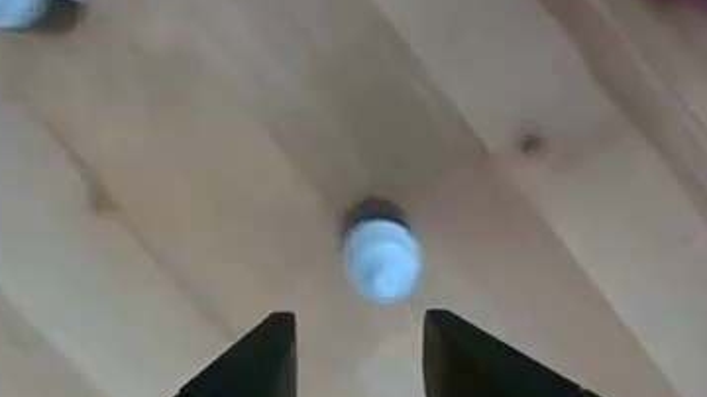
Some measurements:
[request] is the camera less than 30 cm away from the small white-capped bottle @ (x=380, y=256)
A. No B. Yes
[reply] B.
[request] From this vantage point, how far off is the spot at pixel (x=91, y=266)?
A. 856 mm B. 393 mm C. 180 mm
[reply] C.
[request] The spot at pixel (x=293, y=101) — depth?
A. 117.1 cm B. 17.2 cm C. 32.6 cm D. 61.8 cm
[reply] B.
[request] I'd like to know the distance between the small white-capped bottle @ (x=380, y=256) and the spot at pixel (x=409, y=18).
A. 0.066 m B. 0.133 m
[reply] A.
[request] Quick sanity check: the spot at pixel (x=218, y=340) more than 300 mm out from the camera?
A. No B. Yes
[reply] A.
